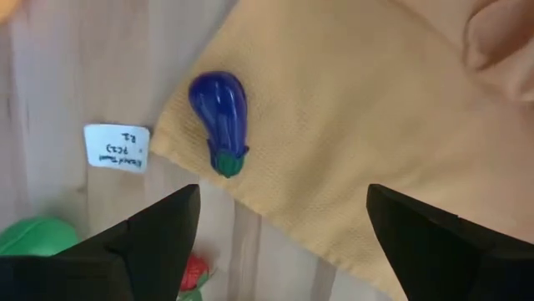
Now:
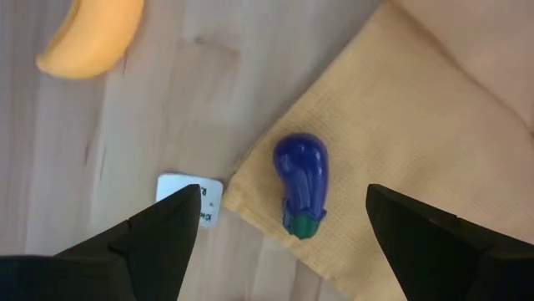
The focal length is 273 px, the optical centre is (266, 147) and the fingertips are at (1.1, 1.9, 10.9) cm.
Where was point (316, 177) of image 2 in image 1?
[232, 115]
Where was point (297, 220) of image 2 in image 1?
[221, 158]
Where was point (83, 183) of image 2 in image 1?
[11, 138]
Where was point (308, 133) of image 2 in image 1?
[222, 70]
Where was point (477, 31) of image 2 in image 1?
out of view
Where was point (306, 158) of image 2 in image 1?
[221, 96]
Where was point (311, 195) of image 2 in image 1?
[230, 132]
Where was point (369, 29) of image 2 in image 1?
out of view
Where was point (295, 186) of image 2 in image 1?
[213, 124]
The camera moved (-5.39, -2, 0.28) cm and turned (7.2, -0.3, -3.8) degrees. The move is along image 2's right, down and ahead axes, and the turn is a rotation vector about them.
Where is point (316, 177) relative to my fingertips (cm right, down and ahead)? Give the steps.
In image 1: (232, 115)
Lens distortion: small
Without the rotation = (232, 115) rotated by (-7.2, 0.3, 3.8) degrees = (235, 147)
Parallax in x = 235 − 316 = -81 px
Pixels from centre = 235 − 266 = -31 px
Depth = (focal length × move right − pixels from centre × move ahead) ÷ parallax = (273 × (-5.39) − (-31) × 0.28) ÷ (-81) = (-1471.47 − (-8.68)) ÷ (-81) = -1462.79 ÷ (-81) = 18.1 cm
Right of the camera = (x − centre x) × depth ÷ focal length = (316 − 266) × 18.1 ÷ 273 = 3.3 cm
Down from the camera = (y − centre y) × depth ÷ focal length = (177 − 147) × 18.1 ÷ 273 = 2.0 cm
Offset = (right, down, depth) − fingertips = (3.3, 2.0, 18.1) − (1.1, 1.9, 10.9) = (2.2, 0.1, 7.2) cm
Would closing now pinch that exact spot? no
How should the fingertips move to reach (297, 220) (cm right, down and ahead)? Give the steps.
In image 1: (221, 158)
Lens distortion: small
Without the rotation = (221, 158) rotated by (-7.2, 0.3, 3.8) degrees = (220, 190)
Parallax in x = 220 − 297 = -77 px
Pixels from centre = 220 − 266 = -46 px
Depth = (focal length × move right − pixels from centre × move ahead) ÷ parallax = (273 × (-5.39) − (-46) × 0.28) ÷ (-77) = (-1471.47 − (-12.88)) ÷ (-77) = -1458.59 ÷ (-77) = 18.9 cm
Right of the camera = (x − centre x) × depth ÷ focal length = (297 − 266) × 18.9 ÷ 273 = 2.1 cm
Down from the camera = (y − centre y) × depth ÷ focal length = (220 − 147) × 18.9 ÷ 273 = 5.1 cm
Offset = (right, down, depth) − fingertips = (2.1, 5.1, 18.9) − (1.1, 1.9, 10.9) = (1.0, 3.2, 8.0) cm
Would closing now pinch that exact spot? no
